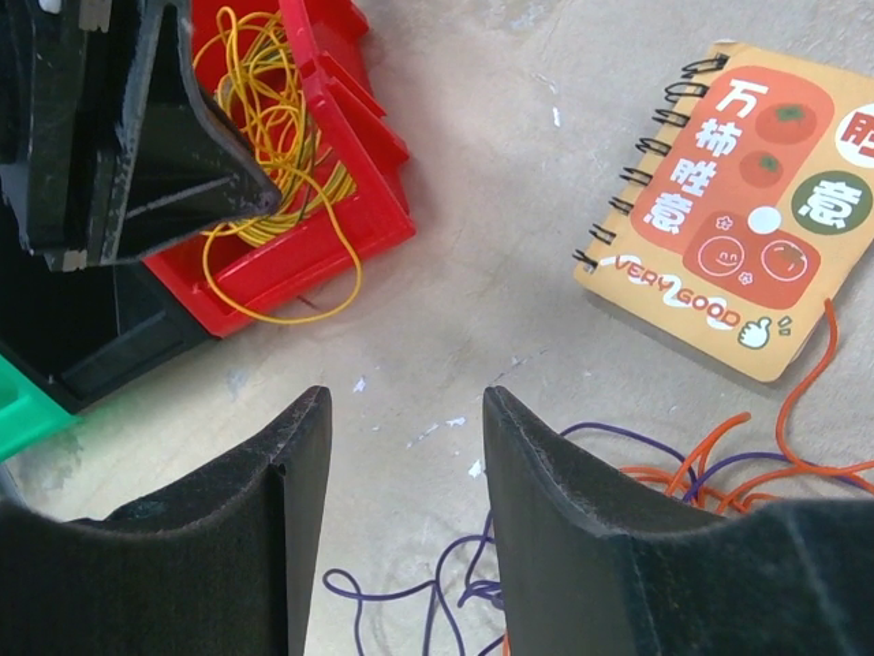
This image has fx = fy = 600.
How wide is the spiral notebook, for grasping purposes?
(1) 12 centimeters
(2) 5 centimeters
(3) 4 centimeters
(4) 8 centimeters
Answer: 4
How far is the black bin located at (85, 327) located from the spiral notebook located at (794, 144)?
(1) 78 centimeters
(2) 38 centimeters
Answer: 2
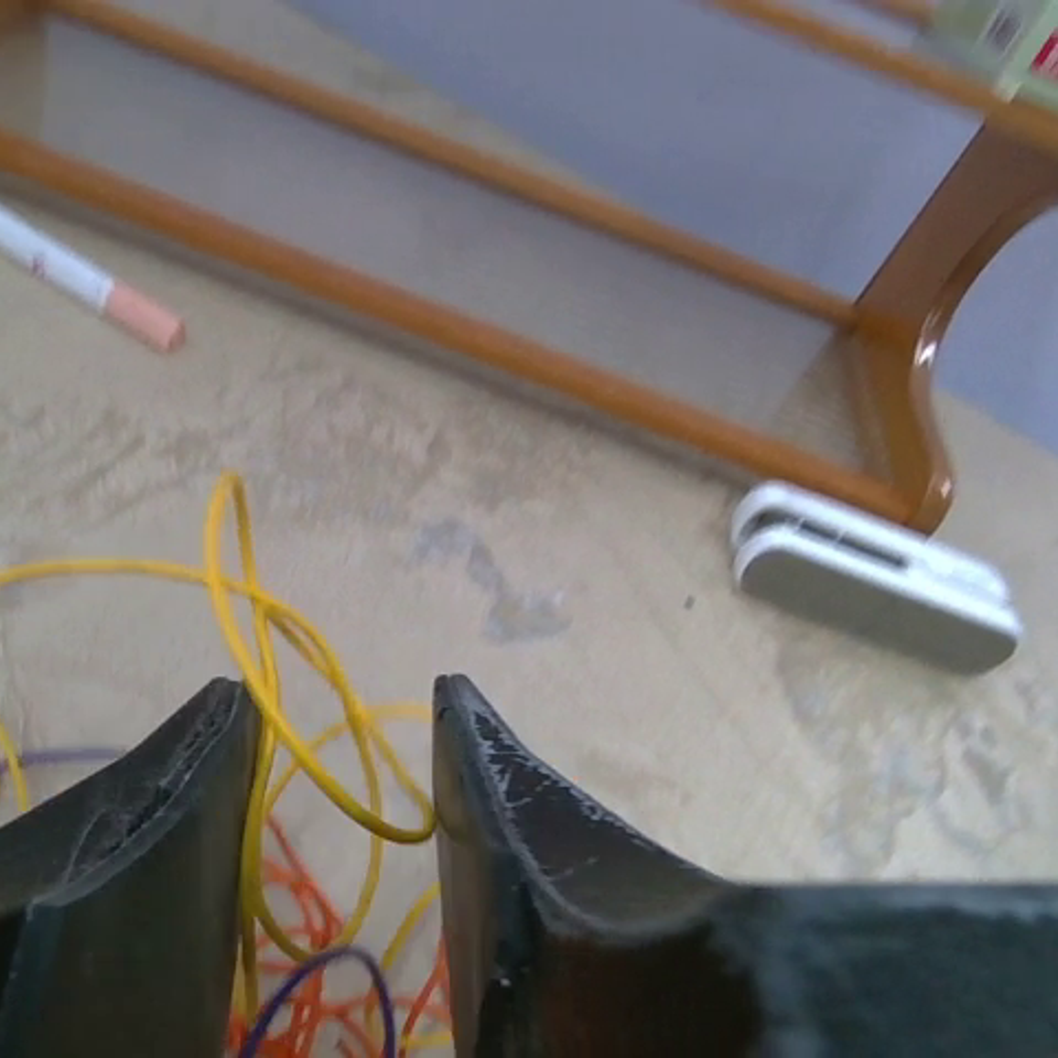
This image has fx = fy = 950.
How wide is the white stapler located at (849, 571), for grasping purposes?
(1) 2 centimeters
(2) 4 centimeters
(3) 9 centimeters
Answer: 2
